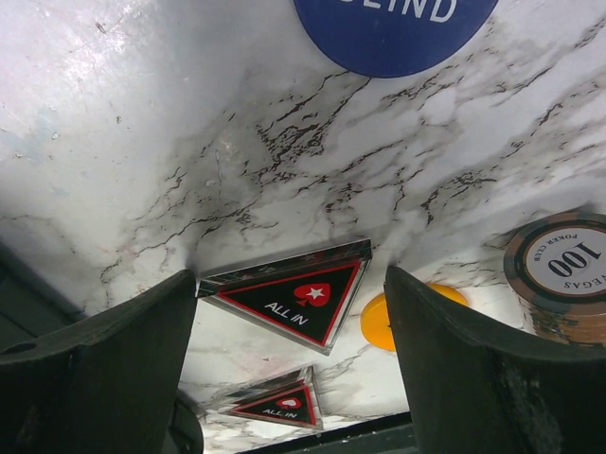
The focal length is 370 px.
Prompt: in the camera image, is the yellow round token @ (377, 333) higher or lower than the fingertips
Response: The yellow round token @ (377, 333) is lower in the camera image.

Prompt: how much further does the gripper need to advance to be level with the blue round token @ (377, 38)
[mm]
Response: Along the tool axis, the blue round token @ (377, 38) sits beyond the tool tip by 11 mm.

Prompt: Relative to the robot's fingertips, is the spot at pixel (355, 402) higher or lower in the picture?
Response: The spot at pixel (355, 402) is lower in the picture.

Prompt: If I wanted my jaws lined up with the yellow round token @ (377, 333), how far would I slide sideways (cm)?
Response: For the fingers to line up with the yellow round token @ (377, 333), the hand should shift 3.9 cm right.

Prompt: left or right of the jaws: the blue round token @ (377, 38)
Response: With the gripper as reference, the blue round token @ (377, 38) sits to the right.

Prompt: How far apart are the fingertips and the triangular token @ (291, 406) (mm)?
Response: The triangular token @ (291, 406) lies roughly 109 mm from the fingertips.

